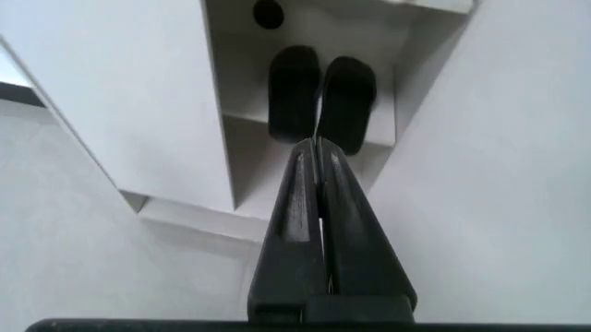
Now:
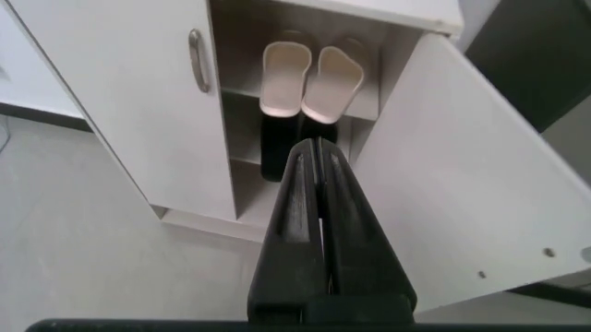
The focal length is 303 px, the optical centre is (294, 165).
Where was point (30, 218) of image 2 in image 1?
out of view
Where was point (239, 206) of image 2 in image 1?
[237, 192]
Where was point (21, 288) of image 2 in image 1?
out of view
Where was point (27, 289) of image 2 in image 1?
out of view
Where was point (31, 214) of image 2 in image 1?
out of view
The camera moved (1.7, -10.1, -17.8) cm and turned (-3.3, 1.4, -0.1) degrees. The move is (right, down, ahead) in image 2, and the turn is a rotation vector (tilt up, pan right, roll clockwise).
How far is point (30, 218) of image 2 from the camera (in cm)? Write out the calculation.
In image 1: out of view, so can't triangulate
Depth ≈ 89.2 cm
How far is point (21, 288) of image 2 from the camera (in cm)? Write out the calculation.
In image 1: out of view, so can't triangulate
Depth ≈ 77.7 cm
